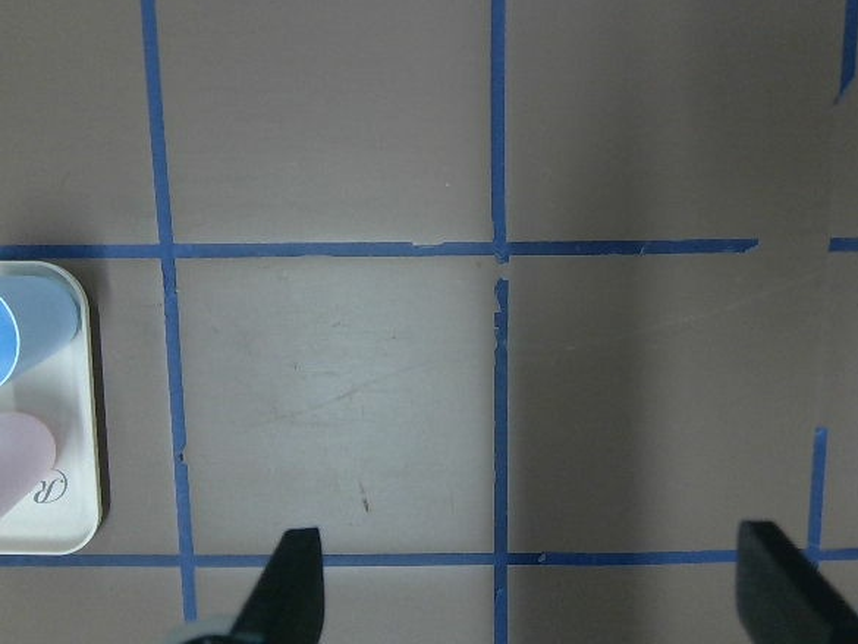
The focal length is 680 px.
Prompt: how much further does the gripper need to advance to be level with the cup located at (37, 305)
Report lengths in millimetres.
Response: Roughly 287 mm.

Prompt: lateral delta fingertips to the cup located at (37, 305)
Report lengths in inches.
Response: That's 11.9 in to the left.

